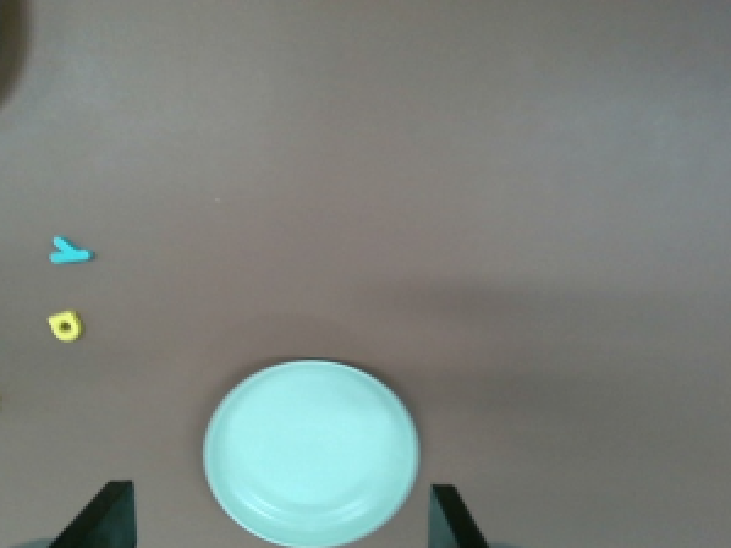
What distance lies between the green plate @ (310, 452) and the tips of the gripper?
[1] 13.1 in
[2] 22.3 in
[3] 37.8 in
1
